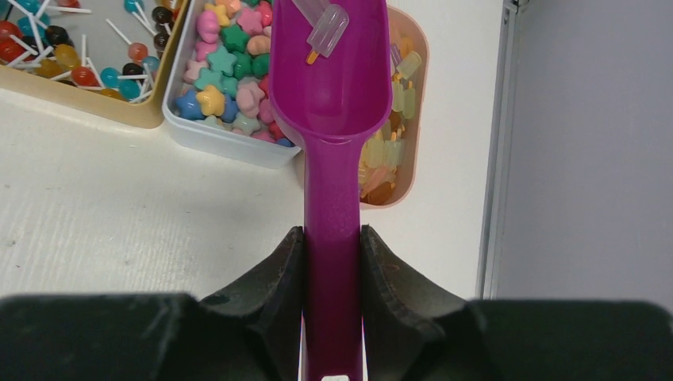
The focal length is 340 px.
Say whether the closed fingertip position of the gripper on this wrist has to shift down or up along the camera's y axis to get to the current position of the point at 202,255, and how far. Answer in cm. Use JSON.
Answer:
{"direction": "down", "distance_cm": 3.2}

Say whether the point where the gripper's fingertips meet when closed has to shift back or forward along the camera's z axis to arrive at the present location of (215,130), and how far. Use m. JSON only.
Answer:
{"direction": "forward", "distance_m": 0.081}

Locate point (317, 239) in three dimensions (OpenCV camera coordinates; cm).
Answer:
(-0.7, 1.7, 12.7)

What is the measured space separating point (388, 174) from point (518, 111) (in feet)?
0.82

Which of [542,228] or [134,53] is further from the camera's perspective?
[542,228]

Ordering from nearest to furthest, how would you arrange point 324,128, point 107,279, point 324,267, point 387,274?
point 387,274 → point 324,267 → point 324,128 → point 107,279

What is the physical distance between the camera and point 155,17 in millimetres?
272

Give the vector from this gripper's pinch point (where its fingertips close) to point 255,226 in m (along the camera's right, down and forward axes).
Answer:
(-0.068, 0.010, 0.141)

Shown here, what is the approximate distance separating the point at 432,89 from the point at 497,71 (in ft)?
0.35

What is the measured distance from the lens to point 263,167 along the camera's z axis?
11.77 inches

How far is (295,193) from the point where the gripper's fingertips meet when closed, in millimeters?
162

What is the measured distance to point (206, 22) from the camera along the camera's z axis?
0.876 ft

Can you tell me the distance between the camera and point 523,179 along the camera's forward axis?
16.50 inches

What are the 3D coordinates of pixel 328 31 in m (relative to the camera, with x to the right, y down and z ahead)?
(-0.004, -0.076, 0.160)

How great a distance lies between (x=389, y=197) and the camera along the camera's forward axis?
31.2 centimetres

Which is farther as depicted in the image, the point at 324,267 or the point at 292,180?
the point at 292,180

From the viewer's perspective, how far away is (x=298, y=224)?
304 millimetres

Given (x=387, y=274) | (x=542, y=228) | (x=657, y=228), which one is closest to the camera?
(x=387, y=274)

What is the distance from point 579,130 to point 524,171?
0.07m

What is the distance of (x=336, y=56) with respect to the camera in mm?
164

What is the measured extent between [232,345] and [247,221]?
0.25 metres

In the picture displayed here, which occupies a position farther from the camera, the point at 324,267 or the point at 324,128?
the point at 324,128

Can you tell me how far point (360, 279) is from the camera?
0.13m

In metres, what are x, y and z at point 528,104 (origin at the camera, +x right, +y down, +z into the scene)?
(0.247, -0.115, 0.439)

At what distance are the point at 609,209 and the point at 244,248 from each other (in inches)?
13.58

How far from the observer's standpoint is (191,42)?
26.1cm

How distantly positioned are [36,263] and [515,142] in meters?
0.50
